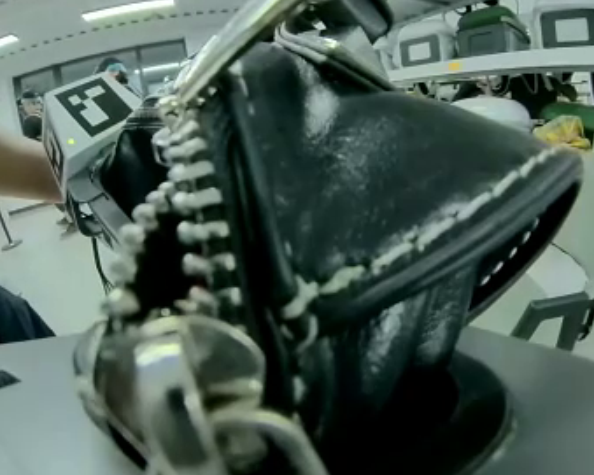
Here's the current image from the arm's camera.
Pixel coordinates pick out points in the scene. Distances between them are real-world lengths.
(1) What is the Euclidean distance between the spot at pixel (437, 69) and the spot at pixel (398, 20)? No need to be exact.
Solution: 0.88 m
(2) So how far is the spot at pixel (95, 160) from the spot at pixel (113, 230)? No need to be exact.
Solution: 0.06 m
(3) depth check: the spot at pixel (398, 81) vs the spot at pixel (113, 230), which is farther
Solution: the spot at pixel (398, 81)
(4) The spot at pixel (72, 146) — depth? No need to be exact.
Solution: 0.15 m
